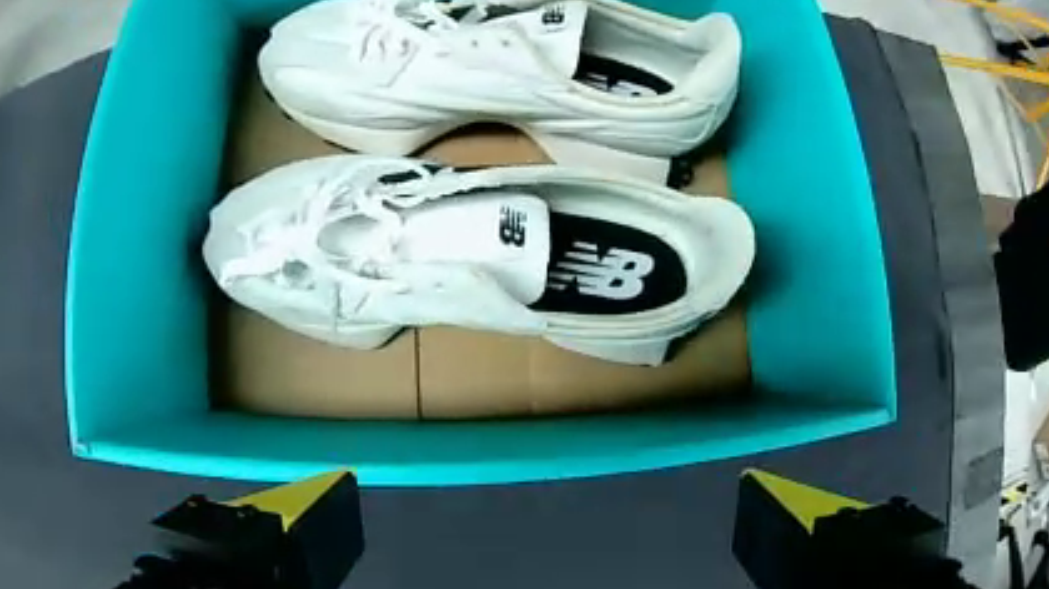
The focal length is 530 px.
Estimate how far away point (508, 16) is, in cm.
24.5
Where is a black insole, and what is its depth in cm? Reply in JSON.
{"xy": [608, 265], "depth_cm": 27.6}
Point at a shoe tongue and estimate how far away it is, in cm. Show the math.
Position in the image: (498, 233)
Opposite edges: (405, 219), (548, 254)
Span in the image = sqrt((548 - 405)^2 + (254 - 219)^2) = 147 px
Real span ≈ 6.6 cm
Depth = focal length * real span / span in the image = 530 * 6.6 / 147 = 23.8 cm
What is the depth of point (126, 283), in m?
0.204
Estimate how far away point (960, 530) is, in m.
0.333
